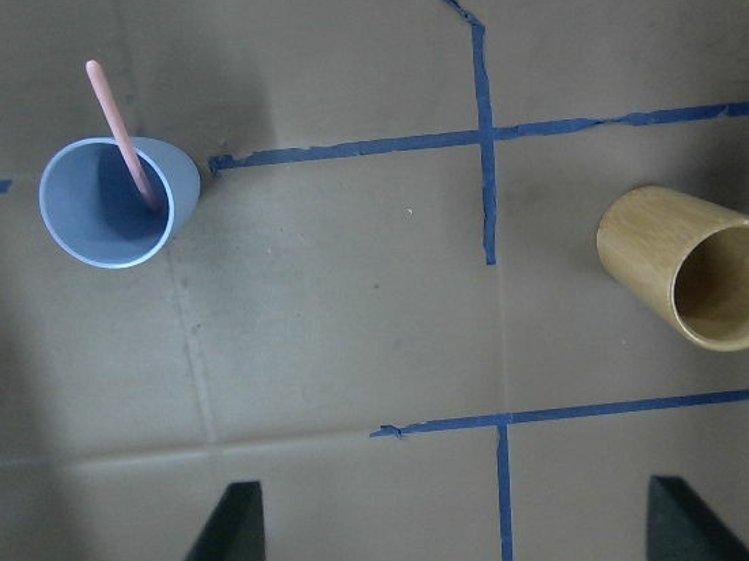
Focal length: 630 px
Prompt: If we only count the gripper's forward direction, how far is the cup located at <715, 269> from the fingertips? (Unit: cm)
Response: Roughly 29.3 cm ahead of the tips.

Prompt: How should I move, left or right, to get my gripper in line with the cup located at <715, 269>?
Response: Easy: right.

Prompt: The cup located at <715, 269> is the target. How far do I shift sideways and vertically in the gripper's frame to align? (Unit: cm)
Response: The gripper should go 20.9 cm to the right and 2.9 cm up.

